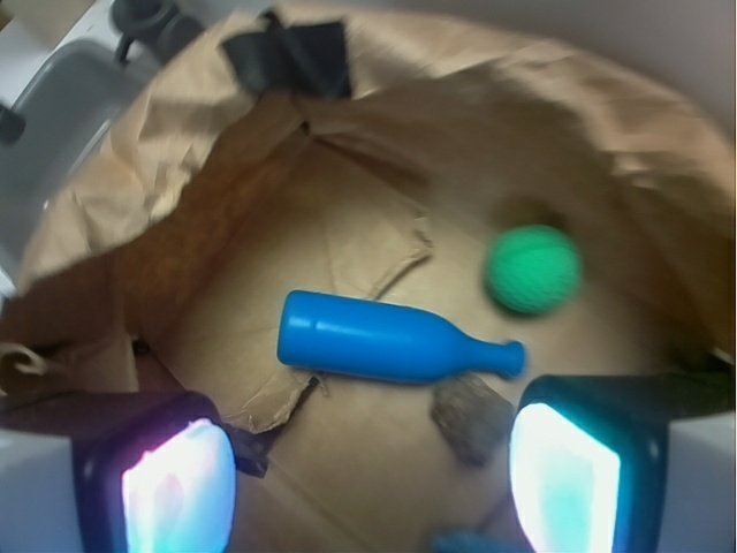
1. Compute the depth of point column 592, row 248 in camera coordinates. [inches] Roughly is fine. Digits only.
7
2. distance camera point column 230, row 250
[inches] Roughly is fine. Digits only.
8
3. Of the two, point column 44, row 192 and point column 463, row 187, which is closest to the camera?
point column 463, row 187
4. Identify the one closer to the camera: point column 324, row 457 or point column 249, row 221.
point column 324, row 457
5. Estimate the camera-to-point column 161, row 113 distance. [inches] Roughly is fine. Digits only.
4
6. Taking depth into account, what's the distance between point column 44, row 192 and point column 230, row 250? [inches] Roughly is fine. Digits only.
10
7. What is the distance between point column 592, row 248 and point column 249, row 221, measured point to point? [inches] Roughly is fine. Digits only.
7
